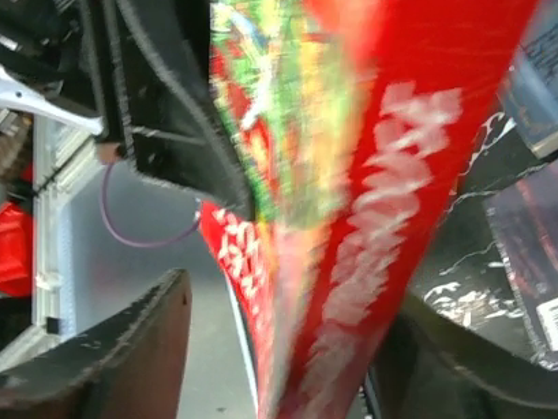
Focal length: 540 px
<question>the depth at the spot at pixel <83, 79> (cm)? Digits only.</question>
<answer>33.2</answer>
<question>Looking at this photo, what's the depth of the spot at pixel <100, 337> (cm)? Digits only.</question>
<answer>9.3</answer>
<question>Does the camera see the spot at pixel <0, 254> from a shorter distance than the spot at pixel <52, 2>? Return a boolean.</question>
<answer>false</answer>
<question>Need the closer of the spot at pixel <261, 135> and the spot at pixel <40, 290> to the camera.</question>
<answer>spot at pixel <261, 135></answer>
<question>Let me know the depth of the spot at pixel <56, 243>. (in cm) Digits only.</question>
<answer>98.7</answer>
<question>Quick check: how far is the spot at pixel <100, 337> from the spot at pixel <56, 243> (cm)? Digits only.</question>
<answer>97.1</answer>
